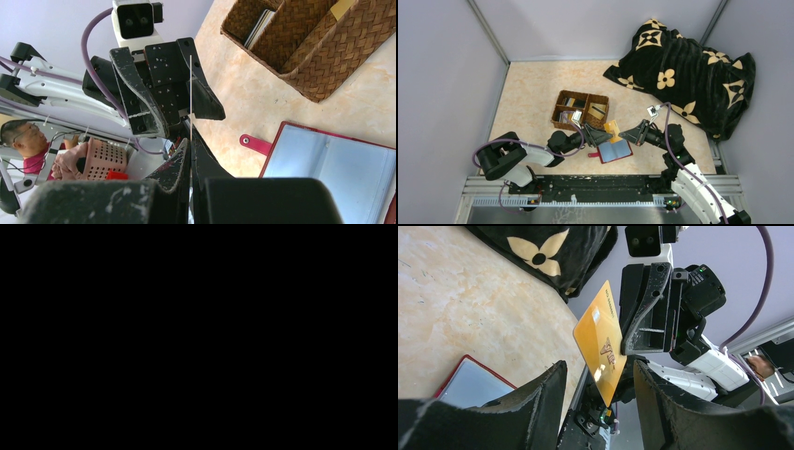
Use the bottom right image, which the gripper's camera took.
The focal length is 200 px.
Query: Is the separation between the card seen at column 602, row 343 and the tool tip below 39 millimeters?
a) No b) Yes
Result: b
